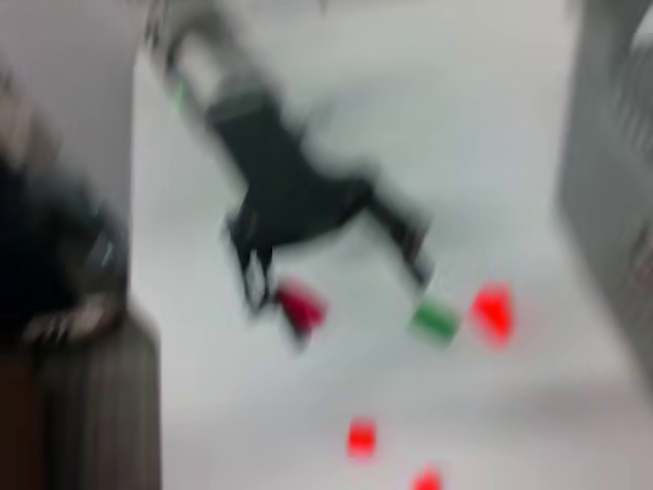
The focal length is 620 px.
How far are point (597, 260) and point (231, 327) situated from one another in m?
0.264

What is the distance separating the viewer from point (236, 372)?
17.35 inches

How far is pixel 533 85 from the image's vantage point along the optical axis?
60.3 cm

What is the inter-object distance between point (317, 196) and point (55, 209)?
4.547 ft

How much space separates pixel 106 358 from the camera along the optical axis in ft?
4.417

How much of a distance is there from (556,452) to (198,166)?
39.6cm

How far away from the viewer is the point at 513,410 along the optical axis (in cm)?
39.3

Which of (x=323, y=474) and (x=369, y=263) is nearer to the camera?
(x=323, y=474)

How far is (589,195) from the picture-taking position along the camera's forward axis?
405 mm

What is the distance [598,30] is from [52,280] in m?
1.292

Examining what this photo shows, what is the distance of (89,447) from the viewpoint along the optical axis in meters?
1.219

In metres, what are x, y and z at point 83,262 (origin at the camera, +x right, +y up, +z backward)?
(-0.619, -0.035, -1.546)

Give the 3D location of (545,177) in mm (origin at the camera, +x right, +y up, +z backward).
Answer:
(178, 60, -520)

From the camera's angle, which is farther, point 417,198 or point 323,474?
point 417,198

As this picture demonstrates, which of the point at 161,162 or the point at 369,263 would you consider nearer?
the point at 369,263

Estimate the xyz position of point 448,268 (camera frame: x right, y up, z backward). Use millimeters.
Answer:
(88, -16, -472)

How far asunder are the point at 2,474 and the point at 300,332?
0.808 metres

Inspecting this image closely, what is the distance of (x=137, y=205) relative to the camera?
570 millimetres

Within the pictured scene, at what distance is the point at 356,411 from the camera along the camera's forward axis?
16.05 inches

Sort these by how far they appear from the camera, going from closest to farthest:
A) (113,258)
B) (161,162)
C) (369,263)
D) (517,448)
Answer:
(517,448) → (369,263) → (161,162) → (113,258)

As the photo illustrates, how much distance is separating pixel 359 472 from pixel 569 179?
0.805ft

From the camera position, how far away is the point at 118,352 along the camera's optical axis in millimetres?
1351

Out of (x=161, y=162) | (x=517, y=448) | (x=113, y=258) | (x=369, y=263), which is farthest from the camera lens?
(x=113, y=258)
